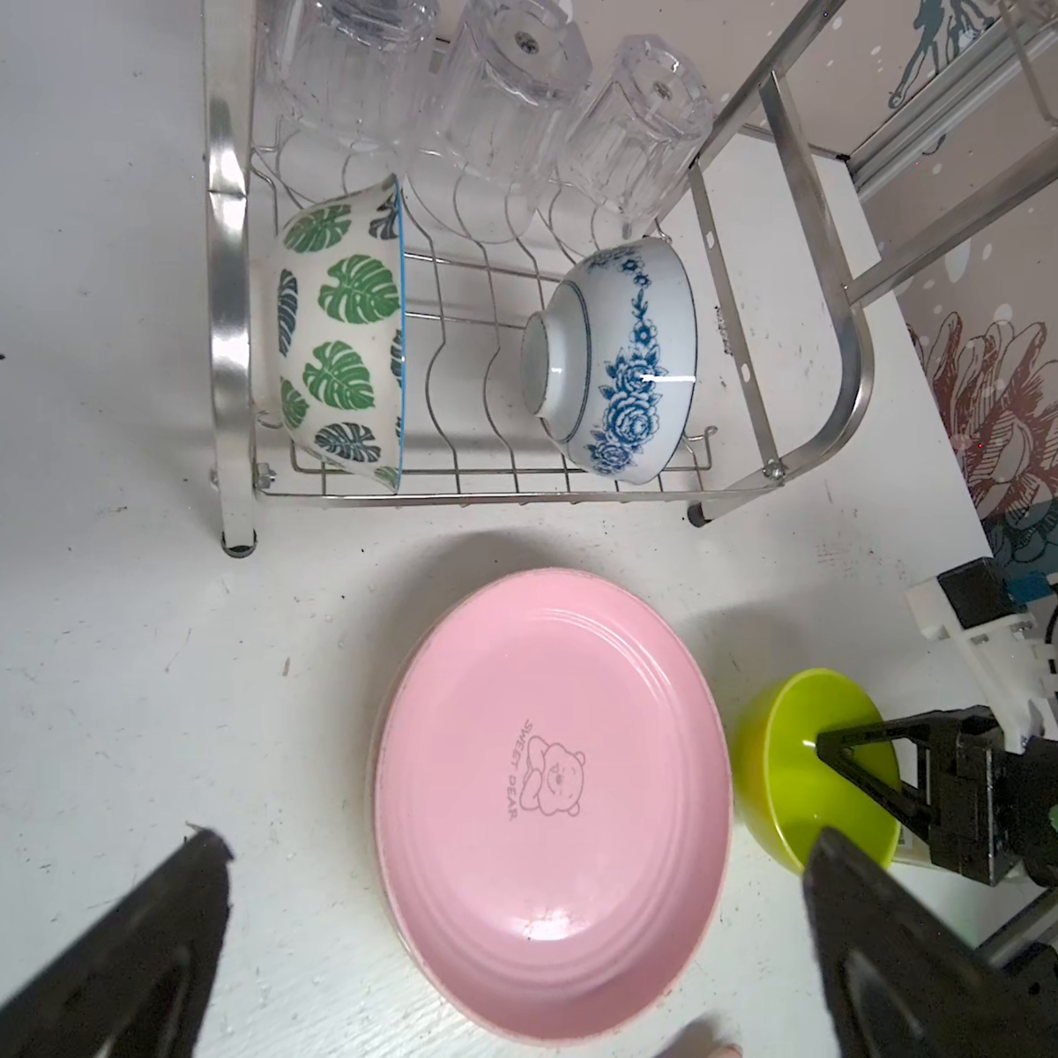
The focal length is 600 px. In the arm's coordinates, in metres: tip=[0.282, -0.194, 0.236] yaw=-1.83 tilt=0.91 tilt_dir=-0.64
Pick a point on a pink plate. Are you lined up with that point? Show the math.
Pink plate: at (555, 791)
Going straight down, the gripper lands at: (305, 791)
Error right in the picture: about 0.122 m
Error up in the picture: about -0.003 m
Picture right, in the arm's axes = (cos(yaw), sin(yaw)) = (cos(-1.83), sin(-1.83)) = (-0.256, -0.967)
Picture up, in the arm's axes = (-sin(yaw), cos(yaw)) = (0.967, -0.256)
Move = error right * picture right + error up * picture up = 0.122 * (-0.256, -0.967) + (-0.003) * (0.967, -0.256) = (-0.034, -0.117) m
Goal = tip + move = (0.282, -0.194) + (-0.034, -0.117) = (0.248, -0.311) m
Distance to move = sqrt((-0.034)^2 + (-0.117)^2) = 0.122 m
Lined up (within 0.02 m)? 0.122 >= 0.02, so no
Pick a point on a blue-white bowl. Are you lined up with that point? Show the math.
Blue-white bowl: at (614, 336)
Going straight down, the gripper lands at: (305, 791)
Error right in the picture: about 0.096 m
Error up in the picture: about 0.180 m
Picture right, in the arm's axes = (cos(yaw), sin(yaw)) = (cos(-1.83), sin(-1.83)) = (-0.256, -0.967)
Picture up, in the arm's axes = (-sin(yaw), cos(yaw)) = (0.967, -0.256)
Move = error right * picture right + error up * picture up = 0.096 * (-0.256, -0.967) + 0.180 * (0.967, -0.256) = (0.149, -0.139) m
Goal = tip + move = (0.282, -0.194) + (0.149, -0.139) = (0.431, -0.333) m
Distance to move = sqrt(0.149^2 + (-0.139)^2) = 0.204 m
Lined up (within 0.02 m)? 0.204 >= 0.02, so no
